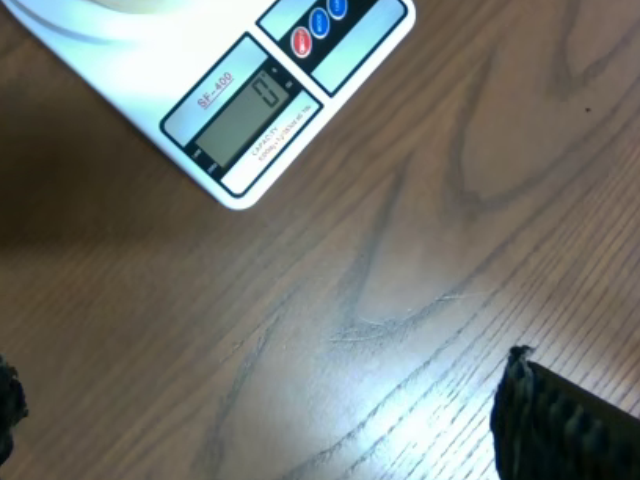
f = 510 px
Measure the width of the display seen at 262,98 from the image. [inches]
Around 0.8 in across.
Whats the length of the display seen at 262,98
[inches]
It's 2.1 in long.
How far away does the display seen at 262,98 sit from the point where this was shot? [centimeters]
It's about 26.3 cm away.
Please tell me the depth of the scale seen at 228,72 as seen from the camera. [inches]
Maybe 10.2 in.
